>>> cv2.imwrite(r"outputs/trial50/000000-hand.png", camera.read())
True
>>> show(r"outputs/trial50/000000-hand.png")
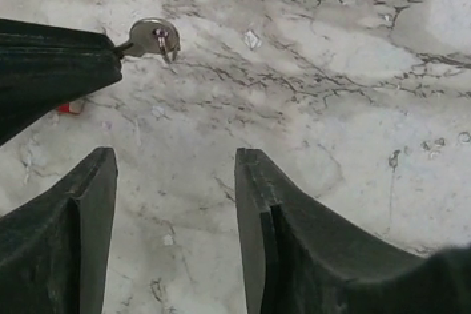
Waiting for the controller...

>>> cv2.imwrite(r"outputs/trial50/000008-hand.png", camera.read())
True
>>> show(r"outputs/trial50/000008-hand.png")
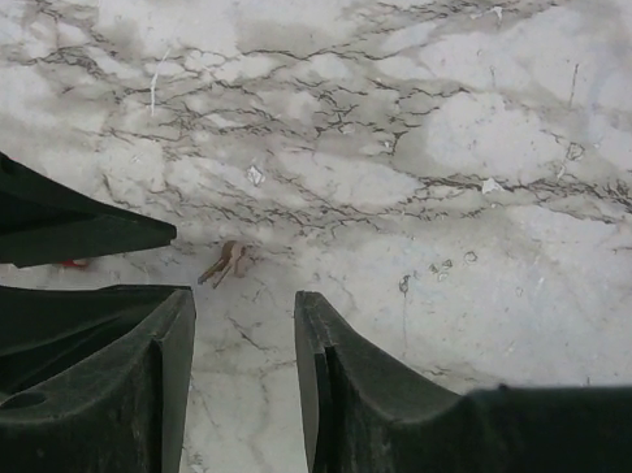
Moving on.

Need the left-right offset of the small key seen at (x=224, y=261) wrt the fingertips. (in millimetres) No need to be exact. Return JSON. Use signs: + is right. {"right_mm": -16}
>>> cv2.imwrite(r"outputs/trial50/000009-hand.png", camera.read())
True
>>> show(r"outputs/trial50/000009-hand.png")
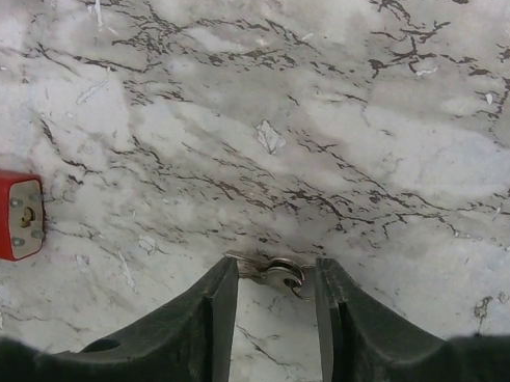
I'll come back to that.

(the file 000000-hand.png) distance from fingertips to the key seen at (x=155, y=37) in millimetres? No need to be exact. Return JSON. {"estimate_mm": 42}
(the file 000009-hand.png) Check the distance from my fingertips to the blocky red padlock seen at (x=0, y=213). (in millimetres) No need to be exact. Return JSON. {"estimate_mm": 106}
